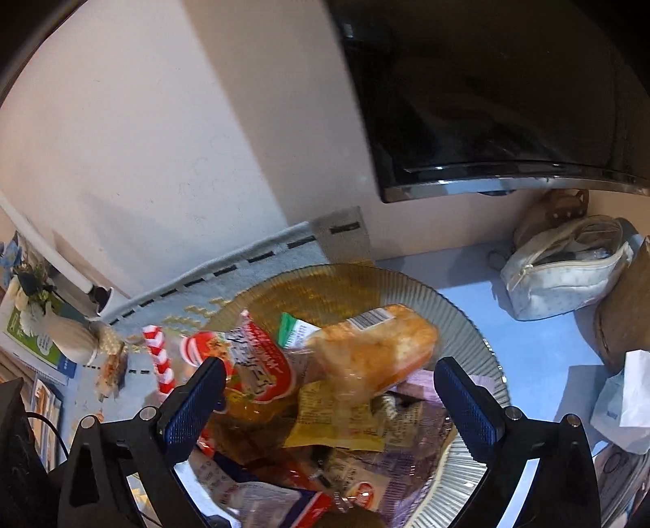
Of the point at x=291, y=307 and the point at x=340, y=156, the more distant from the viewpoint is the point at x=291, y=307.
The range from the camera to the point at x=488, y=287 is 0.230 m.
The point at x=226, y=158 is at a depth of 0.185 m.
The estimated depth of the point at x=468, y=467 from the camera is 0.112 m.
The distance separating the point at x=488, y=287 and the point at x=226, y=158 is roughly 0.289 m.
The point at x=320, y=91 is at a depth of 0.142 m.
